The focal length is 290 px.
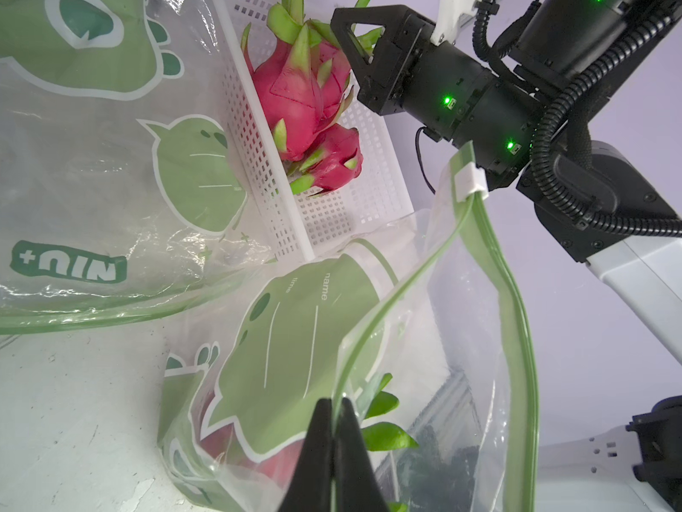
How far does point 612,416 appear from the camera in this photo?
0.565 metres

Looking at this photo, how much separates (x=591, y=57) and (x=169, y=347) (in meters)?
0.398

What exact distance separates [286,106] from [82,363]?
29.4 cm

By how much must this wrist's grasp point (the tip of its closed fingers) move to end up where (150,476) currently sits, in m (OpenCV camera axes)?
(-0.169, 0.135, 0.159)

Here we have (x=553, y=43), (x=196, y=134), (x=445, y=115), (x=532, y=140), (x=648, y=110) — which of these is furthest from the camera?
(x=648, y=110)

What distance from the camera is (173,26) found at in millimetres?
264

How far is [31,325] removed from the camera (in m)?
0.220

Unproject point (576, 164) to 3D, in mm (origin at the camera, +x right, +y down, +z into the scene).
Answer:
(154, -56, 190)

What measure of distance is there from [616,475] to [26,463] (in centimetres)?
48.3

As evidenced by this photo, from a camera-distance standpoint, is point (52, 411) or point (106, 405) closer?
point (52, 411)

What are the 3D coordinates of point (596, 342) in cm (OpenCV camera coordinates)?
(49.0, 15.6, 56.1)

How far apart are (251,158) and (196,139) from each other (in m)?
0.084

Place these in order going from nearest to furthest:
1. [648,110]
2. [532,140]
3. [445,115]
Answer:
[532,140], [445,115], [648,110]

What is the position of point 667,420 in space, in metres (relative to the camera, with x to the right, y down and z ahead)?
(0.289, 0.136, 0.260)

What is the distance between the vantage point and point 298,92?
0.310m

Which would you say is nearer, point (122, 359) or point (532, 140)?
point (532, 140)

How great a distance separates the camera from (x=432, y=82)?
0.223 metres

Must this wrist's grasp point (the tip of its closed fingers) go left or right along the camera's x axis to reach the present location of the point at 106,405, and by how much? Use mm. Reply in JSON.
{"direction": "left", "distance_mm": 200}

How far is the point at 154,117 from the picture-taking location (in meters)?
0.228

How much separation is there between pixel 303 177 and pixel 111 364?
273mm

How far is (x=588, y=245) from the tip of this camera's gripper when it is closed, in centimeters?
22.0

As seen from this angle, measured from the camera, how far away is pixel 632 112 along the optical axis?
48.2 centimetres

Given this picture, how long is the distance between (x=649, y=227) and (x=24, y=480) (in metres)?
0.459

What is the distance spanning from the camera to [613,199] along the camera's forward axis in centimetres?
18.8

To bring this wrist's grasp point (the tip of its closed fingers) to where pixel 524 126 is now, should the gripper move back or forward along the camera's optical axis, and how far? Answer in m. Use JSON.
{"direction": "forward", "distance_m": 0.111}

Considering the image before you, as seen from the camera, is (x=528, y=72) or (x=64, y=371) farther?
(x=64, y=371)

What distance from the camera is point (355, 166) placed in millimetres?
423
